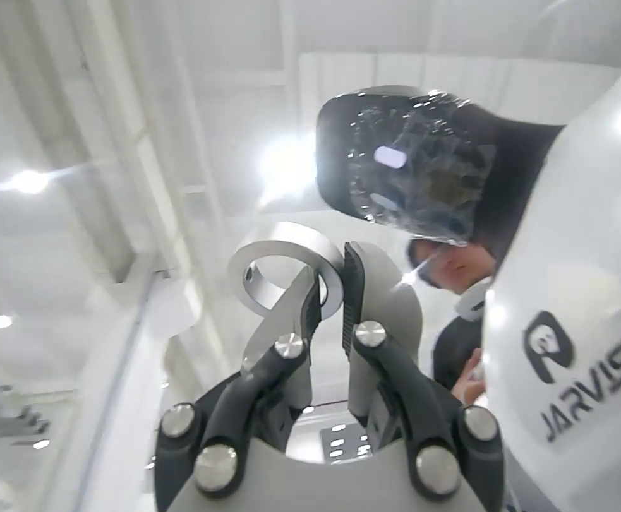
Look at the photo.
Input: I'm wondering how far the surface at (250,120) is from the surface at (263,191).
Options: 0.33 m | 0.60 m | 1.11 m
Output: 1.11 m
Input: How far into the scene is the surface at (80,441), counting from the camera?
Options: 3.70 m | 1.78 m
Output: 3.70 m
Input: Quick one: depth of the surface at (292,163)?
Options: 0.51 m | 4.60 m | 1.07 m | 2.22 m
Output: 4.60 m
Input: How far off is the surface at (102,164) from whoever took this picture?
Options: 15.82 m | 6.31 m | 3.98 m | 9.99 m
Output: 3.98 m
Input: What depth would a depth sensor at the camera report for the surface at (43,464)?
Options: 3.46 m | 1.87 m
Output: 3.46 m
